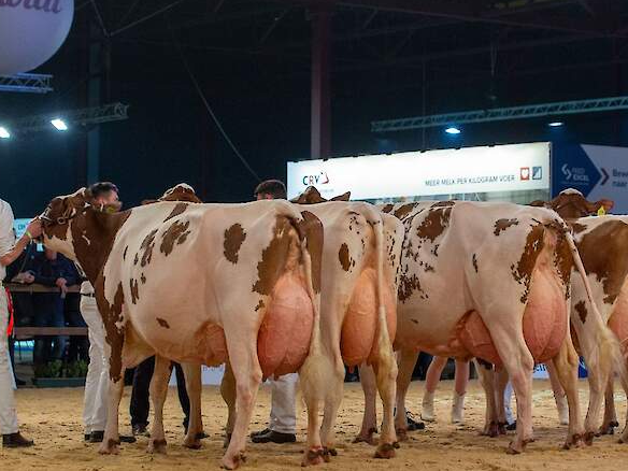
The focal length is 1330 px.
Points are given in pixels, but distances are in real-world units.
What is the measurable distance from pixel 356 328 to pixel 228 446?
48.0 inches

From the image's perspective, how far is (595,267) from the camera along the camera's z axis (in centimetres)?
1041

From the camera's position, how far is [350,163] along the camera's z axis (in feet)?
75.3

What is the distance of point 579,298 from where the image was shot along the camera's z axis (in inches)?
404

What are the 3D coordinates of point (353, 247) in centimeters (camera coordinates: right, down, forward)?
(27, 8, 908)

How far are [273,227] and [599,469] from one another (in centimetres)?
265

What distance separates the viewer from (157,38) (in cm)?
3559

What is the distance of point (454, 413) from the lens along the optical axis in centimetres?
1209

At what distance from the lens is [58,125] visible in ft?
105

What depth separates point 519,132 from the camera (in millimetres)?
36382

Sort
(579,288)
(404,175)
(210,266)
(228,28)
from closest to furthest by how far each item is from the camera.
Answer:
1. (210,266)
2. (579,288)
3. (404,175)
4. (228,28)

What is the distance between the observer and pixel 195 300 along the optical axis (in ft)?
28.8

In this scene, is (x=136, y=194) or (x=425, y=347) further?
(x=136, y=194)

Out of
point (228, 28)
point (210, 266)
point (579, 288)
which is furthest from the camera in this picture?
point (228, 28)

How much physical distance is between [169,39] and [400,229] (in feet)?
88.2

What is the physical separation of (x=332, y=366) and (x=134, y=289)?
1466mm

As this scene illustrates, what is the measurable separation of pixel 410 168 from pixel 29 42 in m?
8.70

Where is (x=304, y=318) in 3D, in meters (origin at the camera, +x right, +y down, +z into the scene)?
(-0.06, 0.54, 8.60)

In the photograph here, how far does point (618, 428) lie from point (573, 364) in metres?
1.62

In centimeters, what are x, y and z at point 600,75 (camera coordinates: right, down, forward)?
(756, -422, 3479)

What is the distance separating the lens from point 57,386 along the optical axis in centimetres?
1665

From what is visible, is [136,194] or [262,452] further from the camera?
[136,194]
